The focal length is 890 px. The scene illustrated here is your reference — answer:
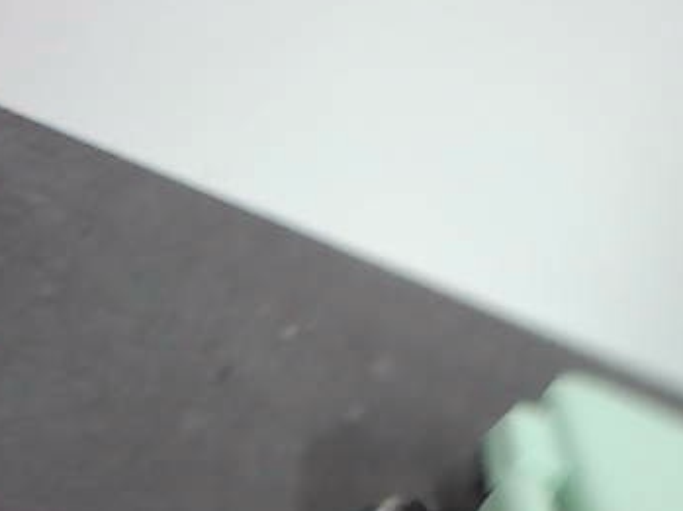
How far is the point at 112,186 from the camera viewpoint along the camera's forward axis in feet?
2.19

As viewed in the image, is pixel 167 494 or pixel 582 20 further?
pixel 582 20

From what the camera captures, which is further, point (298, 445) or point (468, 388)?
point (468, 388)

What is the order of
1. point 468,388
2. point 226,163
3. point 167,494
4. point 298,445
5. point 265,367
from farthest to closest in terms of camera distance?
point 226,163 > point 468,388 > point 265,367 > point 298,445 > point 167,494

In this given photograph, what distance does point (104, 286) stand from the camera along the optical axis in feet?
1.70

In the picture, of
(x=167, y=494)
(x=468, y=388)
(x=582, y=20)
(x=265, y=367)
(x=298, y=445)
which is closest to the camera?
(x=167, y=494)

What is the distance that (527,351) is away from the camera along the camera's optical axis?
692mm

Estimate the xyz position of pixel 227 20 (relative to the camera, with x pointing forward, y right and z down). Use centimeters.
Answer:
(69.3, -8.5, -17.6)

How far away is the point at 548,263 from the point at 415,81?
189mm

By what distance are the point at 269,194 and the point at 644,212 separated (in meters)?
0.31

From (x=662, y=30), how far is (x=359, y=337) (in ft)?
1.10

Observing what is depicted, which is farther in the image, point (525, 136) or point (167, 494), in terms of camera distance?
point (525, 136)

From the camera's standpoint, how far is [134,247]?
583 millimetres

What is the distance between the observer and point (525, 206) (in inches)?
28.75

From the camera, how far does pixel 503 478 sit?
350 mm

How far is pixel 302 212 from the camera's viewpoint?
0.74 meters

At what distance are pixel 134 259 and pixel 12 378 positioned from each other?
0.561ft

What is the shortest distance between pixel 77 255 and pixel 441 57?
31.8 cm

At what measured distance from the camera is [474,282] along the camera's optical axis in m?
0.75

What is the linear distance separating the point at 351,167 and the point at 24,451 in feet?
1.36

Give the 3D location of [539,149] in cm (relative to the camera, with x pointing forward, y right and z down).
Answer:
(71.4, 15.9, -8.5)

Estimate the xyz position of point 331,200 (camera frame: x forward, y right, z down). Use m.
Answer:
(0.735, -0.008, -0.045)

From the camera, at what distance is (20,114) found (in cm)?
72.9
